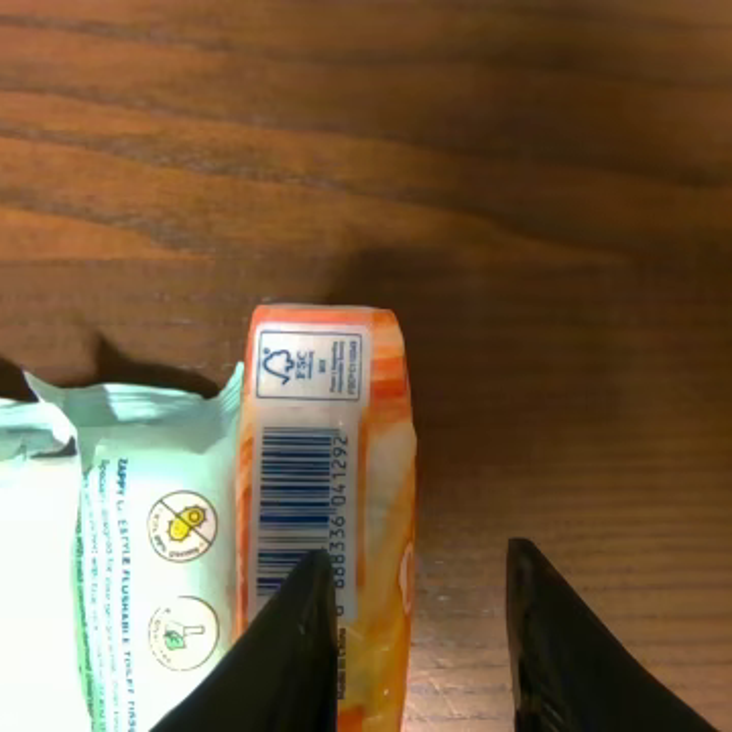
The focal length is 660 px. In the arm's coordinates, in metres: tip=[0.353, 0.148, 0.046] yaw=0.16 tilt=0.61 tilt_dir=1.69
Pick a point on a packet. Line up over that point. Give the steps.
Packet: at (326, 434)
Spot straight below the gripper: (402, 598)
Offset right in the picture ~ -0.011 m
Offset up in the picture ~ 0.025 m
Picture right, in the arm's axes = (cos(yaw), sin(yaw)) = (cos(0.16), sin(0.16)) = (0.987, 0.159)
Picture up, in the arm's axes = (-sin(yaw), cos(yaw)) = (-0.159, 0.987)
Move = offset right * picture right + offset up * picture up = -0.011 * (0.987, 0.159) + 0.025 * (-0.159, 0.987) = (-0.015, 0.023) m
New position = tip + move = (0.353, 0.148) + (-0.015, 0.023) = (0.338, 0.171) m
Length of the move = sqrt((-0.015)**2 + 0.023**2) = 0.027 m
Already lined up (within 0.02 m)? 0.027 >= 0.02, so no
